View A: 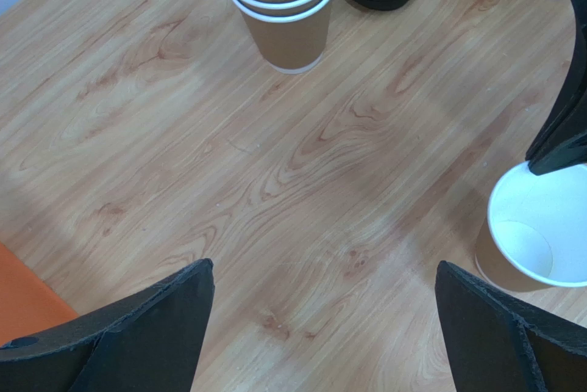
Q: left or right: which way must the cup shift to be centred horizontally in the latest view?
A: left
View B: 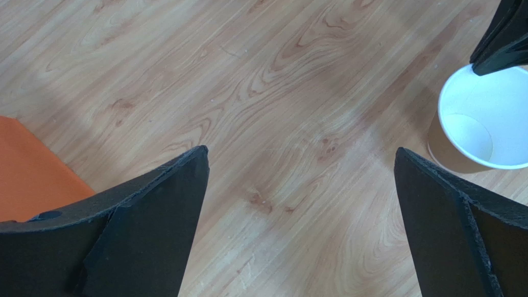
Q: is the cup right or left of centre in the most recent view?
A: right
